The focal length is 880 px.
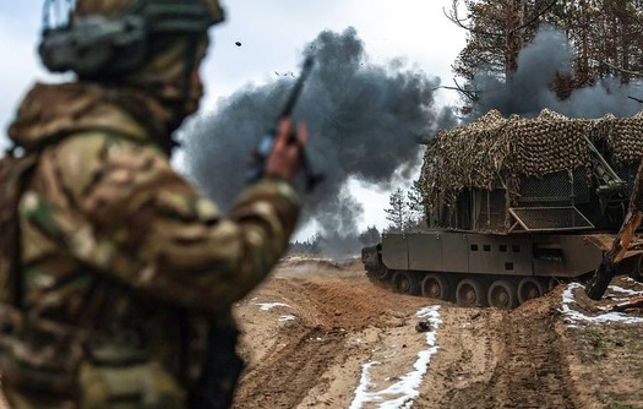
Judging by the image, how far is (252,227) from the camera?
6.57ft

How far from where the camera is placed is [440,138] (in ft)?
55.1

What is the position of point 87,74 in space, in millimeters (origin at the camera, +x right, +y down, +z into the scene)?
(-561, -313, 2131)

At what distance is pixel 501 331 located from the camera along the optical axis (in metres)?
10.8

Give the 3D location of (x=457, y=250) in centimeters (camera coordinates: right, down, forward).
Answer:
(247, 83, 1604)

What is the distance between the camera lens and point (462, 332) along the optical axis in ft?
35.6

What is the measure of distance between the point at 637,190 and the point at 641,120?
351cm

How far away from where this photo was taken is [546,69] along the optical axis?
21.1 metres

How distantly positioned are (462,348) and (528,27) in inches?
703

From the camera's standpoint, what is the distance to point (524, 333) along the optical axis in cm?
1042

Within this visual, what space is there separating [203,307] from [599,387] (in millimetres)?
6100

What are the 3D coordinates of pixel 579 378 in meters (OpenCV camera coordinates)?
(2.28, 1.54, 7.77)

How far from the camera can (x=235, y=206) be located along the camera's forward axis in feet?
6.84

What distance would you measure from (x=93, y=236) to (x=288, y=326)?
1011 cm

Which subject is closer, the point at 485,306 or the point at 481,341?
the point at 481,341

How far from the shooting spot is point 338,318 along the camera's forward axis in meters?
14.0

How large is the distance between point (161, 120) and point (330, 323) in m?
11.4

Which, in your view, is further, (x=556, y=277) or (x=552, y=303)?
(x=556, y=277)

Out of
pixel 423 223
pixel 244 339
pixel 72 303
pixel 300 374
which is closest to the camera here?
pixel 72 303

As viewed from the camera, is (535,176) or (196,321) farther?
(535,176)

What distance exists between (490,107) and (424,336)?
488 inches

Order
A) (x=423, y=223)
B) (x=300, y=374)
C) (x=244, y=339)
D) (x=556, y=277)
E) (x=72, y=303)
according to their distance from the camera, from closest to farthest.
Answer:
(x=72, y=303) → (x=300, y=374) → (x=244, y=339) → (x=556, y=277) → (x=423, y=223)

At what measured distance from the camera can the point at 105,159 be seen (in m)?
1.94
